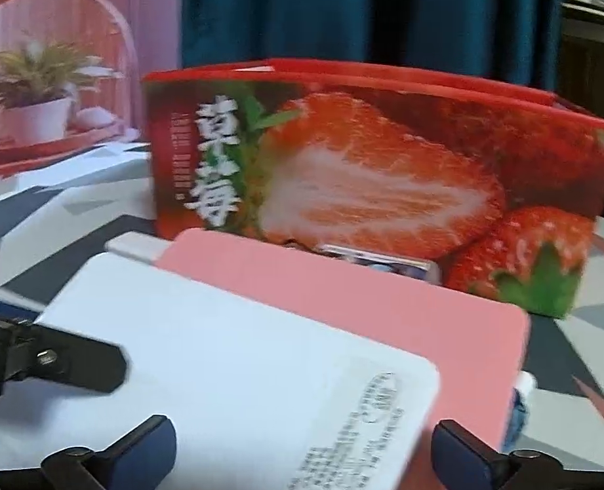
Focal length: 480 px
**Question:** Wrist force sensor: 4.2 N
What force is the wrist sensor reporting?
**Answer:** The wrist sensor is reporting a force of 4.2 N.

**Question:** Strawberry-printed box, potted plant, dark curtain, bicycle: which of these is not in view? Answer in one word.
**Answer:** Bicycle

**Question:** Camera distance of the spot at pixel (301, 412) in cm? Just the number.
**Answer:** 15.8

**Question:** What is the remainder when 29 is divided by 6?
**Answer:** The remainder is 5

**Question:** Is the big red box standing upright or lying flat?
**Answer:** The big red box is standing upright.

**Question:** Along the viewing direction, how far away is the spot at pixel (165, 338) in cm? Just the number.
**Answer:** 18.9

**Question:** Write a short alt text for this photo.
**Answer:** White and pink flat objects are in front of a red box with a fruit picture on a patterned surface.

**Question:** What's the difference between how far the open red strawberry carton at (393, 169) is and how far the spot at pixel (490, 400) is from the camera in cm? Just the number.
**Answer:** 11.8

